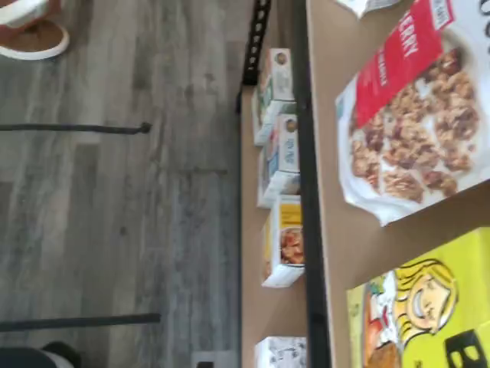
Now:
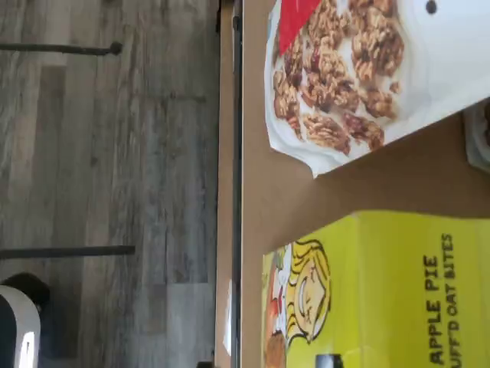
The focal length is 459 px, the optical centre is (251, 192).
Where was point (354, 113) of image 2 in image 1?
[433, 169]
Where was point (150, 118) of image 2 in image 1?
[176, 190]
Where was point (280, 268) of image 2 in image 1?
[380, 293]
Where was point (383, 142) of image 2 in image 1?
[456, 190]
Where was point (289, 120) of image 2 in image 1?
[367, 178]
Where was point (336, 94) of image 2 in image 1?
[419, 155]
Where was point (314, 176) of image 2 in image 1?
[382, 225]
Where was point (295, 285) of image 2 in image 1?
[405, 299]
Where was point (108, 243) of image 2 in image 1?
[135, 311]
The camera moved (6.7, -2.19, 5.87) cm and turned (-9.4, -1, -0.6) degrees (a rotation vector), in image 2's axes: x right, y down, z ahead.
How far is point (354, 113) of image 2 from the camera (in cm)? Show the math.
In image 1: (433, 169)
Lens distortion: small
With the camera's turn undone = (433, 169) rotated by (9.4, 1, 0.6) degrees = (447, 94)
Shift in x = 447 - 354 = 93 px
Pixels from centre = 447 - 251 = 196 px
Depth = (focal length * move right - pixels from centre * move ahead) / shift = (459 * 6.7 - 196 * 5.87) / 93 = (3075.3 - 1150.52) / 93 = 1924.78 / 93 = 20.7 cm
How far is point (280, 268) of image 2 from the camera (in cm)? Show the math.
In image 1: (380, 293)
Lens distortion: small
With the camera's turn undone = (380, 293) rotated by (9.4, 1, 0.6) degrees = (385, 218)
Shift in x = 385 - 280 = 105 px
Pixels from centre = 385 - 251 = 134 px
Depth = (focal length * move right - pixels from centre * move ahead) / shift = (459 * 6.7 - 134 * 5.87) / 105 = (3075.3 - 786.58) / 105 = 2288.72 / 105 = 21.8 cm
